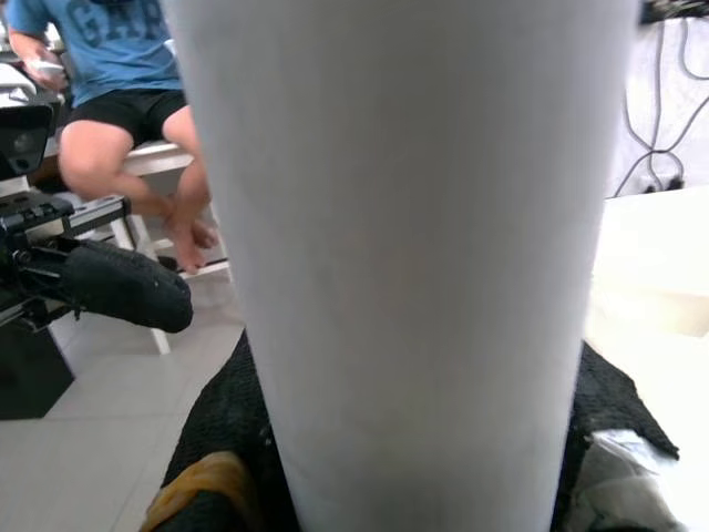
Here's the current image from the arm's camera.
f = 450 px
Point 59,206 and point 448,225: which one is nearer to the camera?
point 448,225

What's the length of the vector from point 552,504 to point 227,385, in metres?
0.048 metres

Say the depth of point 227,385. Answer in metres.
0.065 metres

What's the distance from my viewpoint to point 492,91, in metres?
0.040 metres

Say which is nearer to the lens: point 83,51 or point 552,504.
point 552,504

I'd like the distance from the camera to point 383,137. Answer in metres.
0.042 metres

